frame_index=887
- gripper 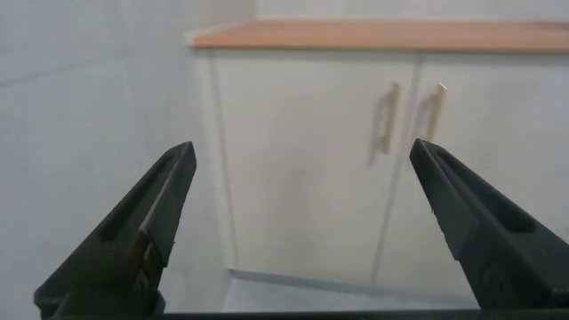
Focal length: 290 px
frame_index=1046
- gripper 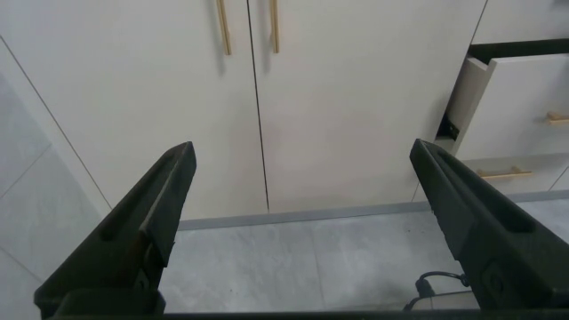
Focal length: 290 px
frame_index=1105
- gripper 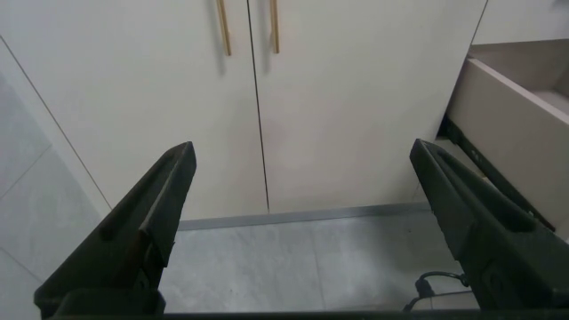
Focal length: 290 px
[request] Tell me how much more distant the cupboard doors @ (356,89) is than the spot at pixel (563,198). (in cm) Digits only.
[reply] 17.6
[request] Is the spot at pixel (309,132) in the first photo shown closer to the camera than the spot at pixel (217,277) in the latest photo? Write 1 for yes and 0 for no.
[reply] 1
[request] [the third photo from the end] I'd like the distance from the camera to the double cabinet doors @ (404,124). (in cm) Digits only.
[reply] 58.7
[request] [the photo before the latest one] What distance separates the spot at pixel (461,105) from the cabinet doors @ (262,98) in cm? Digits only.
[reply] 40.5
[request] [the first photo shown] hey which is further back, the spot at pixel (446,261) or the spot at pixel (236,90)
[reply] spot at pixel (446,261)
